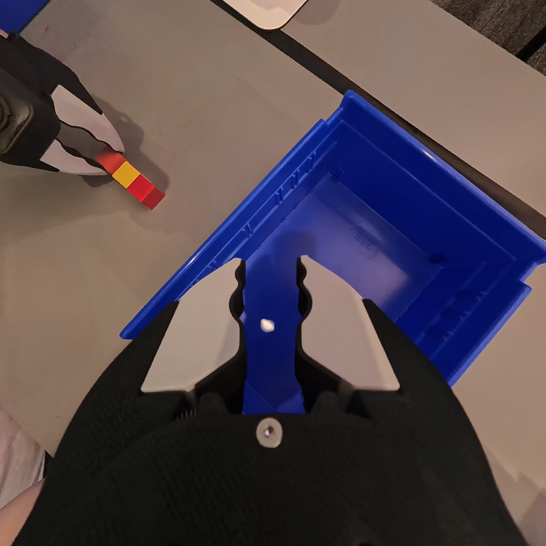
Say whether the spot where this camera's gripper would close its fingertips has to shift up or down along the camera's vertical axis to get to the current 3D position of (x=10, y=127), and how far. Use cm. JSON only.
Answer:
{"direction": "up", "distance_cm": 7.5}

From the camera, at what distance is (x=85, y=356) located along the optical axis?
0.930 ft

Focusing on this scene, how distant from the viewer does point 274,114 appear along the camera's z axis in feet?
0.993

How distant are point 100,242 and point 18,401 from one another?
21.6cm

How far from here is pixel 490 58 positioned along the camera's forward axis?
0.300m

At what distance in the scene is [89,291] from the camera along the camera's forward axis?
0.290 metres

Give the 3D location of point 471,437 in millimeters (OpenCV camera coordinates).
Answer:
(46, 38, 53)

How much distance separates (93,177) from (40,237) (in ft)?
0.340

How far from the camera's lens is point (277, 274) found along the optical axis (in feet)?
0.926

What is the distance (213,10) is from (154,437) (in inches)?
19.02

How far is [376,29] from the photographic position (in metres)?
0.308

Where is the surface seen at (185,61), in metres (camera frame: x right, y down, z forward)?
(-0.119, -0.288, 0.312)

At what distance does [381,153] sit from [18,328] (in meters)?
0.466

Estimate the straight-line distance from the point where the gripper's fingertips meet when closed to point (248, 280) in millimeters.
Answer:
141

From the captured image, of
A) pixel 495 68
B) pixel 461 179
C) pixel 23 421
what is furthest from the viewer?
pixel 495 68

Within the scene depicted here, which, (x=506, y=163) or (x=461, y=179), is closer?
(x=461, y=179)

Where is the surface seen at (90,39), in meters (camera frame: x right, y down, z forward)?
(-0.254, -0.324, 0.319)

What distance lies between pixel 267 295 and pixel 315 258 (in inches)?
2.96

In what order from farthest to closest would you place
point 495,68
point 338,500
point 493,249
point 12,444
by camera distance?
point 12,444 → point 495,68 → point 493,249 → point 338,500

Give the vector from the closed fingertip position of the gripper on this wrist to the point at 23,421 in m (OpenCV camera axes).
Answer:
(-0.302, 0.187, 0.133)

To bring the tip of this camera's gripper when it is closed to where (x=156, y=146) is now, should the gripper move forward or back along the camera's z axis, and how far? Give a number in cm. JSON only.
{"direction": "forward", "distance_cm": 15.8}

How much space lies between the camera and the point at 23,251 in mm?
297

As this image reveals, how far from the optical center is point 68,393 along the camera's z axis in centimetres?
28.0

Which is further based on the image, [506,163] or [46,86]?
[506,163]

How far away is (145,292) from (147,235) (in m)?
0.072

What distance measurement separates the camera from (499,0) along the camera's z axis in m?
1.076

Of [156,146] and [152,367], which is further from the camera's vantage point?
[156,146]
